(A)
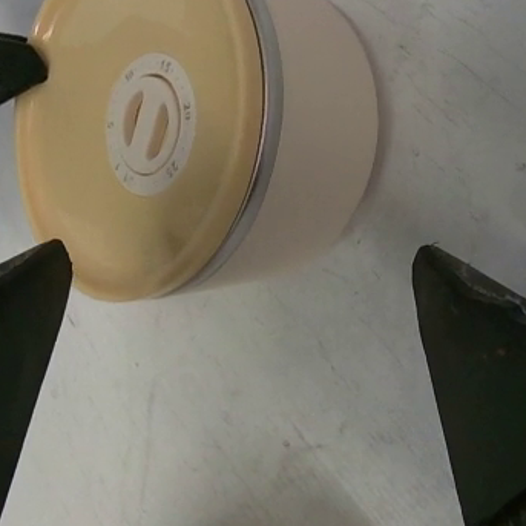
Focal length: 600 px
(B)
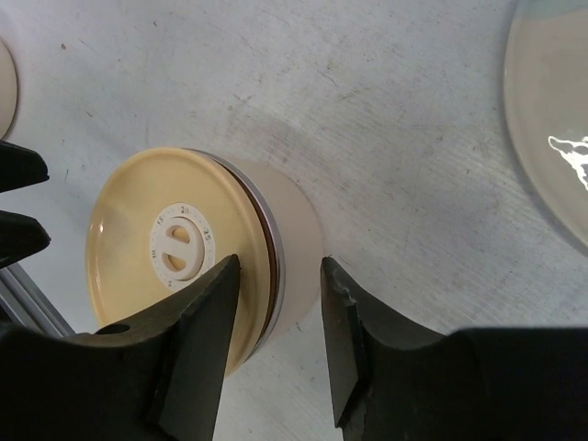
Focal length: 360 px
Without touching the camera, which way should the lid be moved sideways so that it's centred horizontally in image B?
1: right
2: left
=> 1
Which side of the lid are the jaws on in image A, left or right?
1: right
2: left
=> 1
